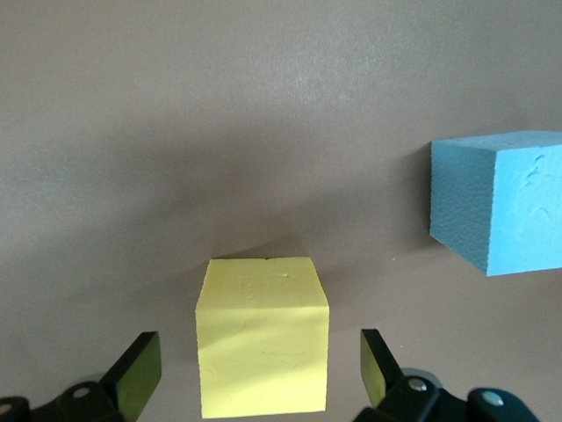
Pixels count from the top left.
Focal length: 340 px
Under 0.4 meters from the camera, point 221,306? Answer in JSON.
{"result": true}
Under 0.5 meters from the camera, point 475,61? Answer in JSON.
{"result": true}
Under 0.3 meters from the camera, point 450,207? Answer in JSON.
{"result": true}
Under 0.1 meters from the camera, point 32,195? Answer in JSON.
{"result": false}
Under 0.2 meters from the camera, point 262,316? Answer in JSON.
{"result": true}
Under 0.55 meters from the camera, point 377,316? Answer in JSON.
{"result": true}
